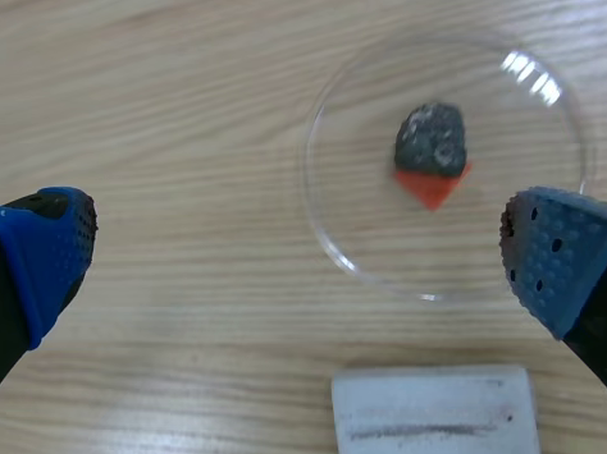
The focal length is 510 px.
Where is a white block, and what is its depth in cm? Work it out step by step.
Location: (439, 441)
Endpoints: (336, 438), (538, 438)
Apparent span = 538 - 336 = 202 px
Actual span: about 6.2 cm
Distance from the camera = focal length * actual span / apparent span = 510 * 6.2 / 202 = 15.7 cm
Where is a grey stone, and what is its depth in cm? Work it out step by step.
Location: (430, 136)
Endpoints: (396, 139), (464, 139)
Apparent span = 464 - 396 = 68 px
Actual span: about 2.0 cm
Distance from the camera = focal length * actual span / apparent span = 510 * 2.0 / 68 = 15.0 cm
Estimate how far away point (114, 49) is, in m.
0.22
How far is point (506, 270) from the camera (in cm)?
10.9
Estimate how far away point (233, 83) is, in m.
0.20
